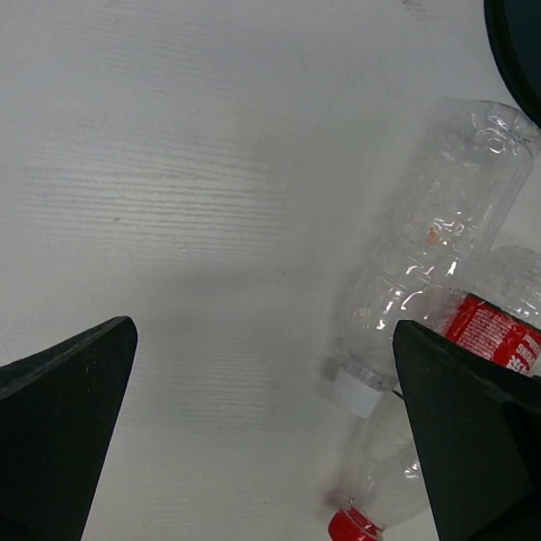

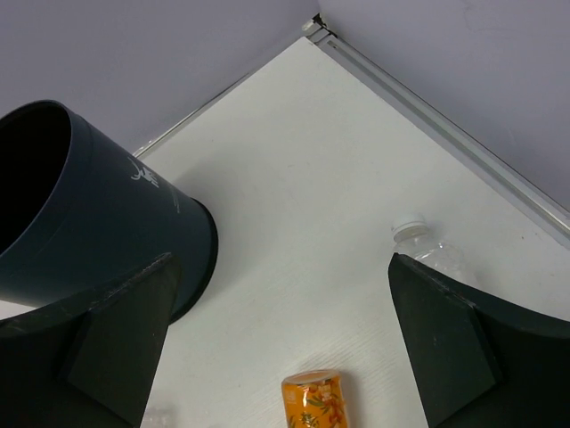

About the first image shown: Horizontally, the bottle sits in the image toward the right.
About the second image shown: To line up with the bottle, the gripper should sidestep right.
